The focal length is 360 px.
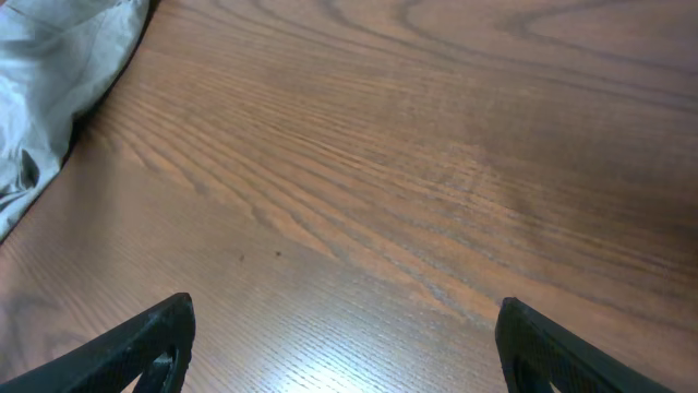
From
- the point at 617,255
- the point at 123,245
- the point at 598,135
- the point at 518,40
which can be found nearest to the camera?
the point at 617,255

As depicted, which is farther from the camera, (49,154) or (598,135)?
(49,154)

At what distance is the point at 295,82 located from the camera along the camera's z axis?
1.203 feet

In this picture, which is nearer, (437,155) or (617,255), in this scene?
(617,255)

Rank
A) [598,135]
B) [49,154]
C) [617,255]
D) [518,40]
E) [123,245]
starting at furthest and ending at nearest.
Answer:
[49,154] → [123,245] → [518,40] → [598,135] → [617,255]

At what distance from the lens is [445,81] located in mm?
308

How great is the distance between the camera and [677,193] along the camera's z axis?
0.745 ft

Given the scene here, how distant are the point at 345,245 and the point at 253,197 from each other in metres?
0.108

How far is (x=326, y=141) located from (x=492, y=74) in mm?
154

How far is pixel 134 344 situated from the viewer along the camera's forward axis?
0.069m

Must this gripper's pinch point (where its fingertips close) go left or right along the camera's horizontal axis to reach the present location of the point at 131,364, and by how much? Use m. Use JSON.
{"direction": "left", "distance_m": 0.042}

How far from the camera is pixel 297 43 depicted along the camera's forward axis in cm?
38.2

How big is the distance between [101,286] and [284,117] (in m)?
0.269

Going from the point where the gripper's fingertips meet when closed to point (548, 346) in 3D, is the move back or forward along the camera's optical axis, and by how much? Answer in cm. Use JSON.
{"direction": "back", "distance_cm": 2.3}

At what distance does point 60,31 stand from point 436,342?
2.049 ft

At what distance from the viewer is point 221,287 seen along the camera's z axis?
12.85 inches

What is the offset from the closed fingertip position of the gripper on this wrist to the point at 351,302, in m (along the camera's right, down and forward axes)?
(0.005, 0.051, 0.186)

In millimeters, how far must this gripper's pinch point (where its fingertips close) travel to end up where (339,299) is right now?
196

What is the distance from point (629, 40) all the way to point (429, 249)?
21.8 cm

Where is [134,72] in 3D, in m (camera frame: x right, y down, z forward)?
(-0.283, -0.164, 0.470)

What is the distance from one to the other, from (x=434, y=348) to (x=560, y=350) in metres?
0.200

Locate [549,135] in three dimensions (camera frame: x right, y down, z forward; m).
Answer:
(0.153, -0.044, 0.265)

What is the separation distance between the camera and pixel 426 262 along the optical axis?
270 mm

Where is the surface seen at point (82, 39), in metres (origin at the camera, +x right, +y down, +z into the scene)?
(-0.359, -0.211, 0.477)

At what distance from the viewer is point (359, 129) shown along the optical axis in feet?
1.063

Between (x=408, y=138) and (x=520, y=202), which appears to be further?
(x=408, y=138)

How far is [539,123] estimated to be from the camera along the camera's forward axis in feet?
0.886
